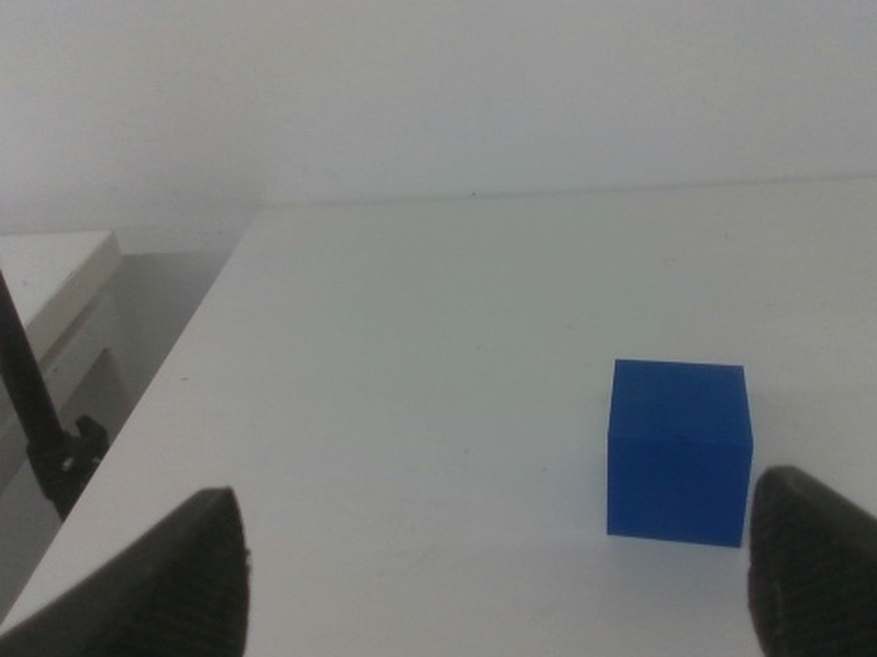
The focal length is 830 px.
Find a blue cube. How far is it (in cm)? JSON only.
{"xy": [682, 432], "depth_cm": 30.3}
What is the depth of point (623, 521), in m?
0.33
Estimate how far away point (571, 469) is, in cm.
36.9
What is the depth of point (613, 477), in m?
0.32
